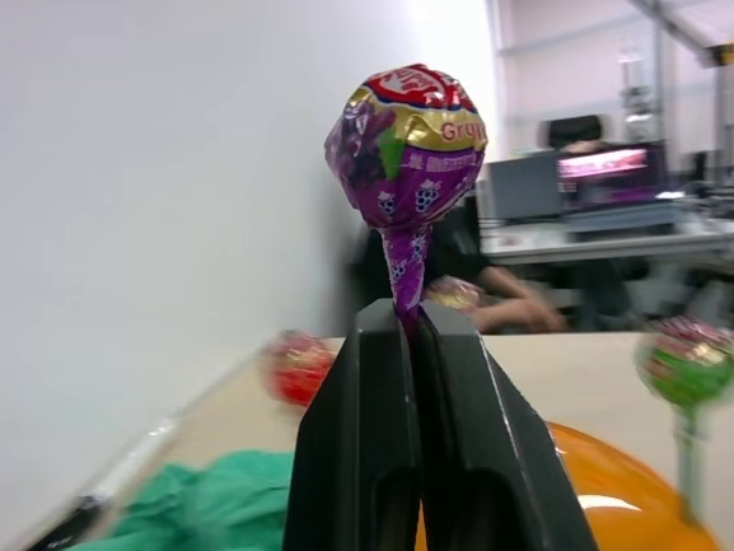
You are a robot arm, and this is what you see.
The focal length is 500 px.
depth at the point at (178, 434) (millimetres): 633
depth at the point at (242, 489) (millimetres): 403
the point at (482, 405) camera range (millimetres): 66
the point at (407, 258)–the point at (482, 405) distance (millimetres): 36
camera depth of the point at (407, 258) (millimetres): 95
